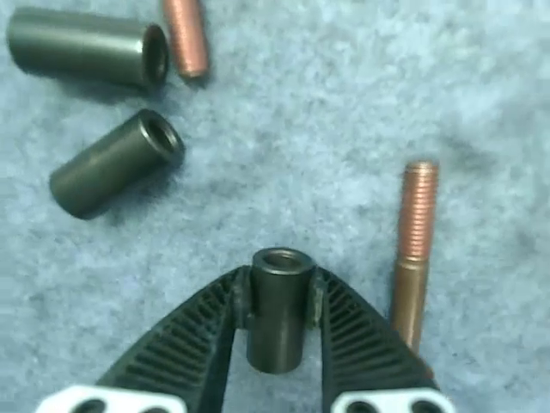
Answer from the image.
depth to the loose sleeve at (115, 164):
10 cm.
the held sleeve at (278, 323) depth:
11 cm.
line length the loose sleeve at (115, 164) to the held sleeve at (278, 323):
6 cm.
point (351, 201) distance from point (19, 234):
11 cm.
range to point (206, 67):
10 cm.
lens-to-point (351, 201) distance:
11 cm.
